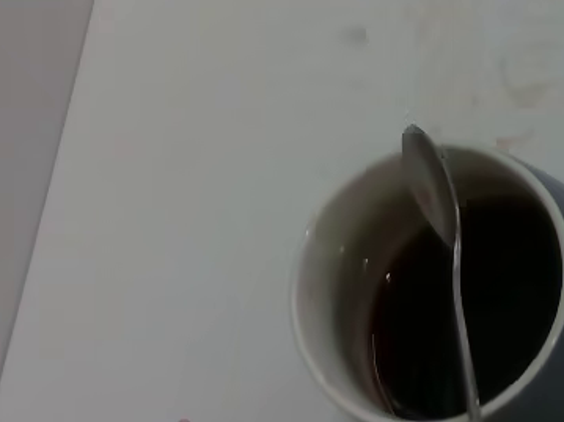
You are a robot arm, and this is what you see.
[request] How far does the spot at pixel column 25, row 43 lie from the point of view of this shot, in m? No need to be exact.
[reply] 0.47m.
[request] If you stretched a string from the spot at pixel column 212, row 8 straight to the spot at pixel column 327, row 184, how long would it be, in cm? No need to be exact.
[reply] approx 13cm
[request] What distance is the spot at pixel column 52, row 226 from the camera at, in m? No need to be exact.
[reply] Approximately 0.47m.
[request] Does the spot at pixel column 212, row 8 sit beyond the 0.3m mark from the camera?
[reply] Yes
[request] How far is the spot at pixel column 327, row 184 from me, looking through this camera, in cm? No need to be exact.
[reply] Its depth is about 39cm.
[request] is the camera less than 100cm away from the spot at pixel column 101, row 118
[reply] Yes
